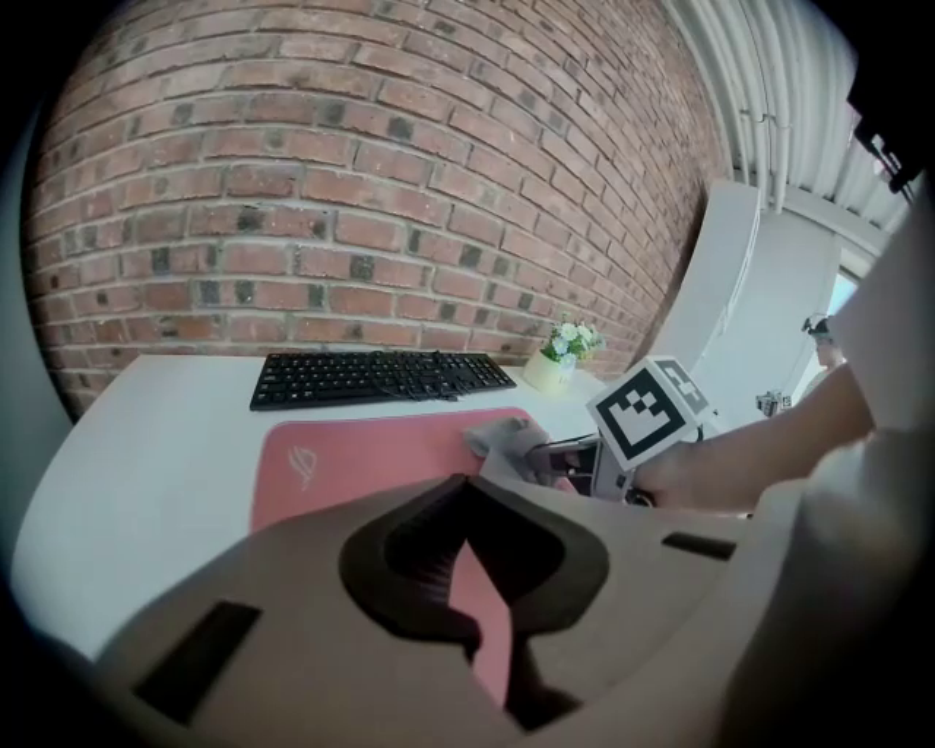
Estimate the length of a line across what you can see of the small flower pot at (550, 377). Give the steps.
True size ≈ 11.4 cm
Edges: (525, 368), (571, 379)
Apparent size = √((571 − 525)² + (379 − 368)²) = 47 px
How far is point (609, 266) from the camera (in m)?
0.588
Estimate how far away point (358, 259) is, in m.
0.317
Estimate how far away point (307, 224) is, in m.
0.252
